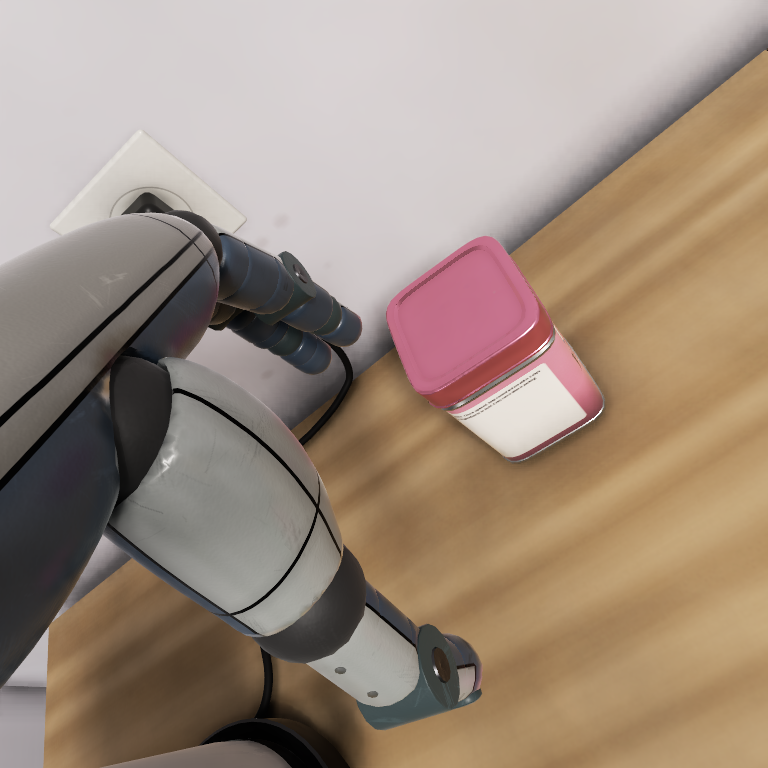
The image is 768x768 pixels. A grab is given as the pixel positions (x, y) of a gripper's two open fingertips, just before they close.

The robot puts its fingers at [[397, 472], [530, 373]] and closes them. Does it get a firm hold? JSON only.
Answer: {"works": false, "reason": "finger_hits_object"}

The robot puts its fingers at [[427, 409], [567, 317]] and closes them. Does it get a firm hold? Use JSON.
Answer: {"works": true}

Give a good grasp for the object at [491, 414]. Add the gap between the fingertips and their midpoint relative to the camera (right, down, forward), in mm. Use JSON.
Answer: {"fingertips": [[425, 402], [549, 293]], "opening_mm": 90, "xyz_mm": [56, -19, 321]}

